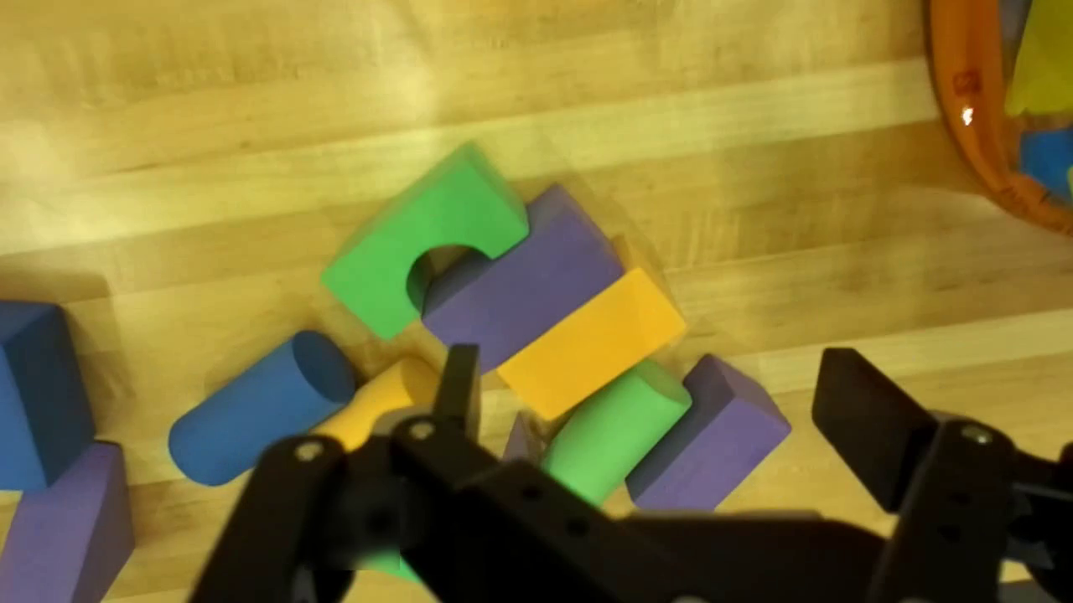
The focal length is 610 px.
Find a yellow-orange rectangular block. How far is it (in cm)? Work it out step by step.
Pixel: (592, 345)
Edges: (522, 400), (665, 295)
Size in pixels = √((665 - 522)² + (400 - 295)²) = 177 px
Actual size ≈ 7.3 cm
Depth = focal length · actual size / size in pixels = 610 · 7.3 / 177 = 25.2 cm
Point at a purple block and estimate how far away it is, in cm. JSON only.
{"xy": [528, 285], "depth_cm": 23.6}
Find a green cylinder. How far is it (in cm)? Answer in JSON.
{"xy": [618, 429], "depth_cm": 26.3}
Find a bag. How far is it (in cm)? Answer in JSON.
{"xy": [964, 50], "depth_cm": 22.7}
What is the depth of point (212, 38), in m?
0.23
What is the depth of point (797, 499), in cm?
36.3
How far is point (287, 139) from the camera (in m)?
0.25
